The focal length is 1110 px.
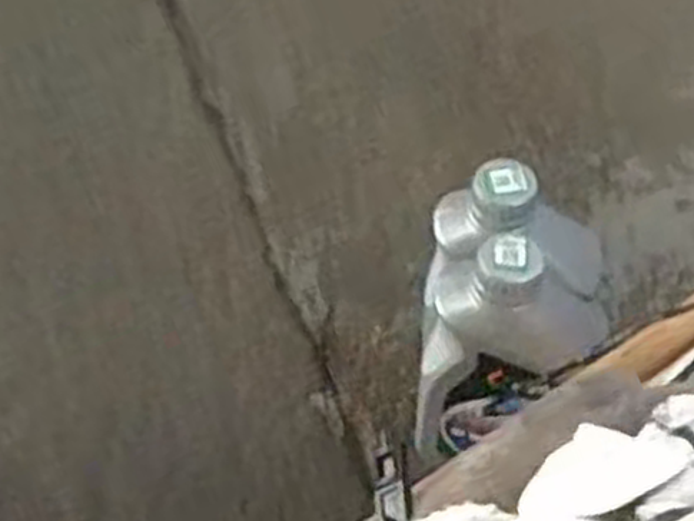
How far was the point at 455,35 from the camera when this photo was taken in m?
1.114

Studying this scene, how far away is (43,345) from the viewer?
884 mm

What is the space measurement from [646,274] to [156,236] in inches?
16.11

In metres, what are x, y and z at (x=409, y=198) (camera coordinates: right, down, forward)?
(0.056, -0.054, 0.987)

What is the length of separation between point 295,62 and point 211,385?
363 millimetres

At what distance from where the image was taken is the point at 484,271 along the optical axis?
25.26 inches

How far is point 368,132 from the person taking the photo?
1.028 m

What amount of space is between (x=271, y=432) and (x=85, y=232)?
0.251m

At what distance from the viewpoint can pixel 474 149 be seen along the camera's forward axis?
1.021 metres

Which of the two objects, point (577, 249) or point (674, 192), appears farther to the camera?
point (674, 192)

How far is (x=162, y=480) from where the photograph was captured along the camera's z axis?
808 millimetres

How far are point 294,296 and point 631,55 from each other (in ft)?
1.442

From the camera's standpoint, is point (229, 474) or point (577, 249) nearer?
point (577, 249)

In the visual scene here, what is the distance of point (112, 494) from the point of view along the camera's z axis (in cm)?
80.5

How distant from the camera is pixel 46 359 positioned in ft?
2.877

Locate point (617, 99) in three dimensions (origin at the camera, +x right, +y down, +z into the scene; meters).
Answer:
(0.258, -0.152, 1.061)

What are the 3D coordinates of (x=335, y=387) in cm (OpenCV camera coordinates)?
(-0.8, 9.8, 85.2)

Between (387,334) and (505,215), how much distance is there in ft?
0.757

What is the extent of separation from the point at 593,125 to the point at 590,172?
6.5 centimetres

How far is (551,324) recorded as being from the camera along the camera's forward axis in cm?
68.4

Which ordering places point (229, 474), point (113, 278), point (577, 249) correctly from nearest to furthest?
point (577, 249) → point (229, 474) → point (113, 278)

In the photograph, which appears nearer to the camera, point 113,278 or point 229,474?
point 229,474

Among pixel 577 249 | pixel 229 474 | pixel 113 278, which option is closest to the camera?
pixel 577 249
